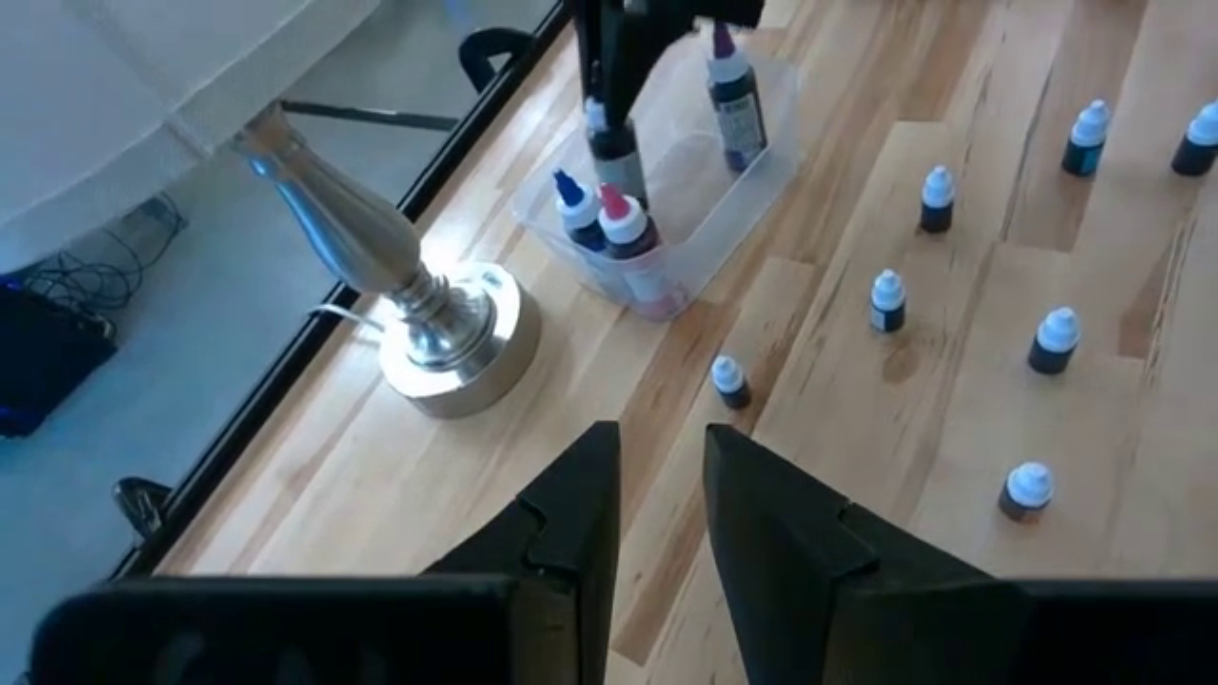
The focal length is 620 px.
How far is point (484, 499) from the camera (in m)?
0.43
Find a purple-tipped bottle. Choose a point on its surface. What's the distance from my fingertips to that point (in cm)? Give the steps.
Where the fingertips would meet: pixel (670, 456), depth ≈ 11.0 cm
Purple-tipped bottle: pixel (733, 77), depth ≈ 42.8 cm
Ahead = object depth - fingertip depth = 42.8 - 11.0 = 31.8 cm
Right of the fingertips ≈ 7.4 cm
Down from the fingertips ≈ -20.9 cm
Distance = √(ahead² + right² + down²) = √(31.8² + 7.4² + (-20.9)²) = 38.8 cm
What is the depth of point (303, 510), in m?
0.48
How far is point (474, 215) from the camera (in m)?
0.60
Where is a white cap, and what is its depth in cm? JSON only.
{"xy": [1030, 482], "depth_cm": 28.4}
